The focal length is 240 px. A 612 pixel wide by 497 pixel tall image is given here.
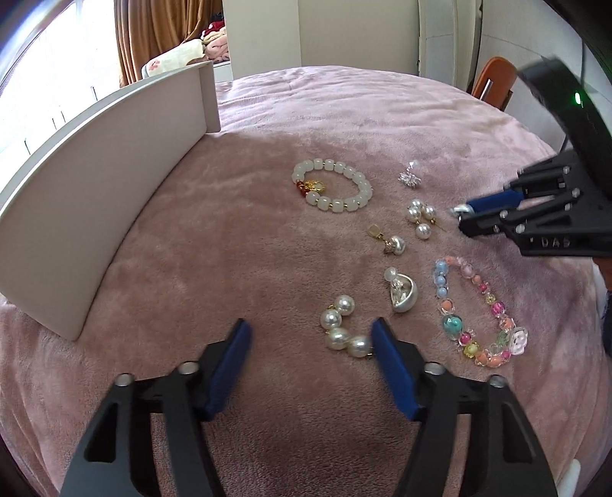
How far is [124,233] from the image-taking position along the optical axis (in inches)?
5.66

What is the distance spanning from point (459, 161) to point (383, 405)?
0.852 ft

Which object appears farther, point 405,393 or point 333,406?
point 333,406

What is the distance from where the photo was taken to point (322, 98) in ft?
1.088

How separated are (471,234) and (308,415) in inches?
6.81

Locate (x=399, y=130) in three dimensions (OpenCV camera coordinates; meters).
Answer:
(0.118, -0.172, 0.251)

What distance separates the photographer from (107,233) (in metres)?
0.123

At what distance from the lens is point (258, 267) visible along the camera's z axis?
0.444 feet

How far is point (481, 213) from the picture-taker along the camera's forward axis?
0.464 ft

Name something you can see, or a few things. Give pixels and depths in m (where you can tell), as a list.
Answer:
- pearl cluster earring (336, 340): 0.111 m
- three-pearl earring (419, 218): 0.160 m
- colourful bead bracelet (476, 312)
- orange chair (493, 82)
- gold-and-pearl earring (388, 240): 0.154 m
- white open box (95, 183)

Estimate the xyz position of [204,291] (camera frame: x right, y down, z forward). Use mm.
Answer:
(-59, 16, 123)

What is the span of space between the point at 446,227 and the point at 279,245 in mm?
129

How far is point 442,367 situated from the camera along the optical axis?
0.236 ft

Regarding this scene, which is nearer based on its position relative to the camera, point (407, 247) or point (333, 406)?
point (333, 406)

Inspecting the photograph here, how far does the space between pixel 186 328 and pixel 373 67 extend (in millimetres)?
1662

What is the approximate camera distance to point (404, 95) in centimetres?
35.8

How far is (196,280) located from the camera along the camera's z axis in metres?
0.127

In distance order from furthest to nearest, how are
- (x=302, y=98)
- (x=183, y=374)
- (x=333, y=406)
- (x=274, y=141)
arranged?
(x=302, y=98) → (x=274, y=141) → (x=333, y=406) → (x=183, y=374)
